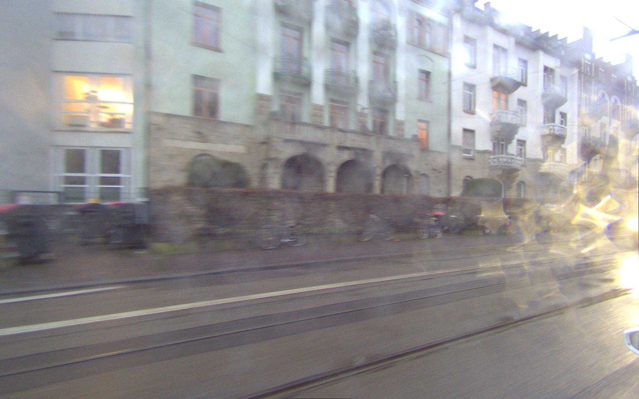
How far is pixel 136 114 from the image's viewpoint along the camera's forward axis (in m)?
14.4

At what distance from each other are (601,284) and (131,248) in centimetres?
1194

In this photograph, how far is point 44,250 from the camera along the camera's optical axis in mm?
8293

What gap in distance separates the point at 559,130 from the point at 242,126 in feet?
98.6

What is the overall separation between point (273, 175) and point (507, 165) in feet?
66.7

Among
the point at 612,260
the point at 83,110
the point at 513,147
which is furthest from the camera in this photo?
the point at 513,147

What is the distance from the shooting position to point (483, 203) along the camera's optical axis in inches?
689

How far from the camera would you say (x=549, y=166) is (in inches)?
1260

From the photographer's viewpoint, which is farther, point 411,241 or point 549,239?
point 549,239

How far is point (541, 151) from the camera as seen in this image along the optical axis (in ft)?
103

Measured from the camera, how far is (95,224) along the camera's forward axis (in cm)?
1143

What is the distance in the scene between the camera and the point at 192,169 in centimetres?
1106

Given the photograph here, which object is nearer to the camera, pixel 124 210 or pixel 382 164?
pixel 124 210

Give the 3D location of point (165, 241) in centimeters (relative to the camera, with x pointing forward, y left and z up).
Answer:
(957, 458, -110)

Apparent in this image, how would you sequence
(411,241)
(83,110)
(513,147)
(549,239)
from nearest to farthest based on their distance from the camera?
(411,241) → (549,239) → (83,110) → (513,147)

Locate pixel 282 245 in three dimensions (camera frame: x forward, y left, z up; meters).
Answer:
(10.93, 1.30, -1.41)

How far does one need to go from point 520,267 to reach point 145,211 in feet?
33.5

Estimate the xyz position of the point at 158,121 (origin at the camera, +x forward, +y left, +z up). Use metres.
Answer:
(14.78, 7.39, 3.48)

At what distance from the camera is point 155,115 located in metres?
14.7

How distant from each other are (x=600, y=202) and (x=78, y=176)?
38.1m

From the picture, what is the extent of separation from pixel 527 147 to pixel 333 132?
22.7 meters

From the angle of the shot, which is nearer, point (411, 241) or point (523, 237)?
point (411, 241)

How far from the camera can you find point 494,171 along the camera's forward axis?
2620 centimetres
